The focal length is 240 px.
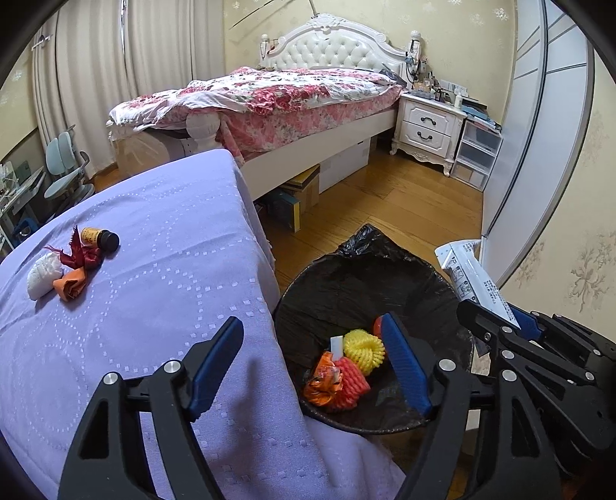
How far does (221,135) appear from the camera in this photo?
1.810 feet

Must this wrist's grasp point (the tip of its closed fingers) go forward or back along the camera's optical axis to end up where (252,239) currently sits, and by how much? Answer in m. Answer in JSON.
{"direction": "forward", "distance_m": 0.068}

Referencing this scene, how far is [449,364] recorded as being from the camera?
6.9cm

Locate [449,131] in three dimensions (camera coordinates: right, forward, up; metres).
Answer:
(1.036, 1.335, 0.940)

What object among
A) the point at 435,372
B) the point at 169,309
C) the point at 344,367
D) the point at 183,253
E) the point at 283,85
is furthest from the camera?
the point at 283,85

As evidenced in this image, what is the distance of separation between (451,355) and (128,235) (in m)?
0.42

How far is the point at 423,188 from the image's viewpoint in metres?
1.42

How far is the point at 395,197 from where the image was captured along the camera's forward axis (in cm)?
131.4

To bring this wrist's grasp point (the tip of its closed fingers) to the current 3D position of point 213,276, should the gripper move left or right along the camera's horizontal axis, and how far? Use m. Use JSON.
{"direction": "left", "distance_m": 0.070}

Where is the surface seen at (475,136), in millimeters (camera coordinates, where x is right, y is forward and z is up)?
(1248, 1275, 923)

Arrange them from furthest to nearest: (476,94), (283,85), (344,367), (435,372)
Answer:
(476,94), (283,85), (344,367), (435,372)

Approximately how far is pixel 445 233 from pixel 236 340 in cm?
126.7

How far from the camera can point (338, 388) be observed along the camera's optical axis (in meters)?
0.23

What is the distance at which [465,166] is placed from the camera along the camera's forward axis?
4.781 feet

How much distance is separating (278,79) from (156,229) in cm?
109.0

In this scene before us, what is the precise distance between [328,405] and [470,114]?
6.472 feet

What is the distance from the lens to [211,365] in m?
0.08

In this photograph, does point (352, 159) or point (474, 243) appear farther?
point (352, 159)

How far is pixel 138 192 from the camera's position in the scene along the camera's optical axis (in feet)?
0.86

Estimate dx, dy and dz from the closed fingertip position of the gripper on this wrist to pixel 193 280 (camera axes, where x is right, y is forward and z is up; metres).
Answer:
(-0.086, 0.030, 0.019)

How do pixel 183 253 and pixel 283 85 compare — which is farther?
pixel 283 85

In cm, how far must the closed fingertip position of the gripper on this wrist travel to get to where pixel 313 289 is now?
20.9

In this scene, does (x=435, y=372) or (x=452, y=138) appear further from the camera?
(x=452, y=138)

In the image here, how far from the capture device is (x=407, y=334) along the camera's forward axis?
0.09 metres

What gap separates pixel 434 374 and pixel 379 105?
1597mm

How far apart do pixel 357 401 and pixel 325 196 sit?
1.16 m

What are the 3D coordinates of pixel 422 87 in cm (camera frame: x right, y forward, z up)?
(93.7, 140.2, 142.2)
